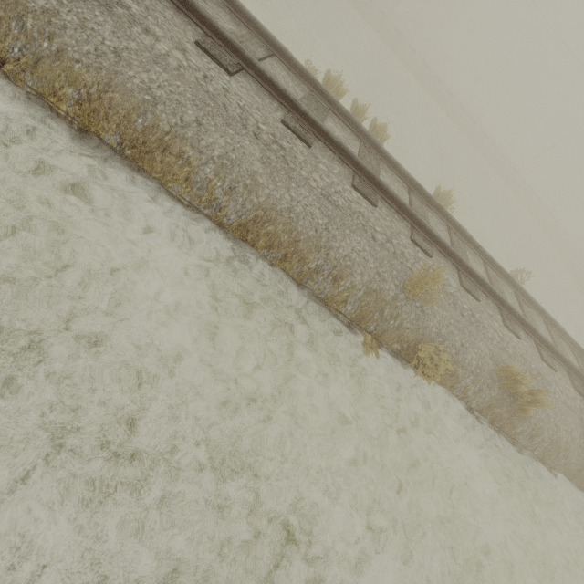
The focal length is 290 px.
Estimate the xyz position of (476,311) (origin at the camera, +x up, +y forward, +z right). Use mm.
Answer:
(-363, 5402, 3419)

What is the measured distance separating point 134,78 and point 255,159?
149 centimetres

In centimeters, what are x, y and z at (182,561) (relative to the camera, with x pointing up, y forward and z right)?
(-218, 237, -89)

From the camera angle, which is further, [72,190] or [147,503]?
[72,190]

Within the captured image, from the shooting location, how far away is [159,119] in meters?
3.17

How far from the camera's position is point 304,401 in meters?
3.78

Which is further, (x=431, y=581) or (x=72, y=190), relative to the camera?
(x=431, y=581)

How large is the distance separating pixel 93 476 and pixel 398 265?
4436 millimetres

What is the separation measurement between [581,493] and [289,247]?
817 cm

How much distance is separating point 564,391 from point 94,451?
8503 mm

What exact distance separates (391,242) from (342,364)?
2.10 metres

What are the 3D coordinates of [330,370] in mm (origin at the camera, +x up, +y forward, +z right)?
(-1138, 4211, 559)

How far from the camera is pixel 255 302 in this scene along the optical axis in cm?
383

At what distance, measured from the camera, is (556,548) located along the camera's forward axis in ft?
18.3

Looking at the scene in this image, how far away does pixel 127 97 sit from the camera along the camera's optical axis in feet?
10.0

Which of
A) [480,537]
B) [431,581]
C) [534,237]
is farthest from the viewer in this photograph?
[534,237]

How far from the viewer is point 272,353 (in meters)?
3.85

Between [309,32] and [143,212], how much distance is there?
15330 mm

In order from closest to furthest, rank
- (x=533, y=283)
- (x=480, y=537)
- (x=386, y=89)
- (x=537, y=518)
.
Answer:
(x=480, y=537), (x=537, y=518), (x=533, y=283), (x=386, y=89)

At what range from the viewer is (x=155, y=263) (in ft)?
11.2

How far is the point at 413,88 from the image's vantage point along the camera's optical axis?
83.7ft

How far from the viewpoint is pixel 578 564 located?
18.9ft

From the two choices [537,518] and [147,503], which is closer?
[147,503]
